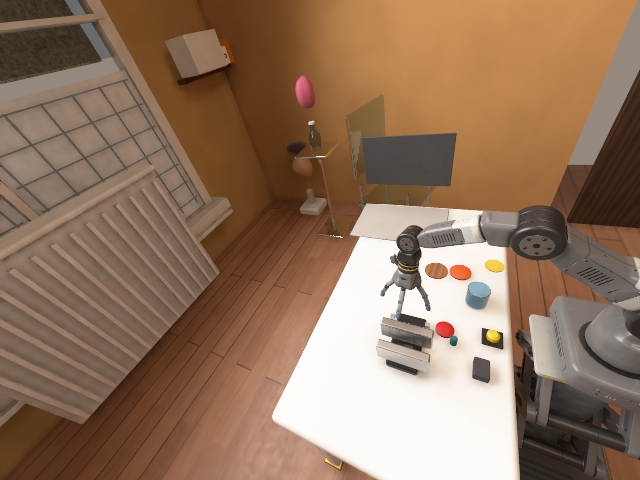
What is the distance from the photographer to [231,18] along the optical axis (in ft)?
7.329

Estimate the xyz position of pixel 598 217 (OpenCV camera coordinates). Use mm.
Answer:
(2180, -176, 2027)

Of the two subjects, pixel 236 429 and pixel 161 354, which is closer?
pixel 236 429

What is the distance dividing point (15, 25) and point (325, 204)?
248.9 centimetres

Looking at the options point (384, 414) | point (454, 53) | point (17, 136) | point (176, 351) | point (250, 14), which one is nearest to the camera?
point (384, 414)

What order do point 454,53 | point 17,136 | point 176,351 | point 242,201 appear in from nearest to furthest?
point 17,136, point 454,53, point 176,351, point 242,201

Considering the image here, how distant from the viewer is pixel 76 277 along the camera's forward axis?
142.7cm

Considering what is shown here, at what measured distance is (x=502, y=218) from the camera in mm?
560

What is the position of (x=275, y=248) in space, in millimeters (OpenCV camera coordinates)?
(-468, 89, 2721)

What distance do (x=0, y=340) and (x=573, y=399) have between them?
7.503 feet

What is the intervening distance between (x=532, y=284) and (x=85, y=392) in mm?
2914

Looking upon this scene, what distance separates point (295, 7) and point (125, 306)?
2460mm

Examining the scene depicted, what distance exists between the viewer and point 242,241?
294.5 centimetres

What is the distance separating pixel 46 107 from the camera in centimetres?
149.6

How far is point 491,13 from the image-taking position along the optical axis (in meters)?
1.583

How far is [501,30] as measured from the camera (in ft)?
5.289

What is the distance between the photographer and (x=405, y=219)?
1.392 meters

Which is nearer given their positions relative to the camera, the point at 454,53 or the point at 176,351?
the point at 454,53

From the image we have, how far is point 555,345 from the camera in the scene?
728 millimetres

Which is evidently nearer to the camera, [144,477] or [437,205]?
[144,477]

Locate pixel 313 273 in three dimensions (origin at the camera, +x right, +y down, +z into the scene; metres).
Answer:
(-0.059, 0.302, 2.332)

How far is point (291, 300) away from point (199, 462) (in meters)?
1.111

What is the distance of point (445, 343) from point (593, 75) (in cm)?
196.1
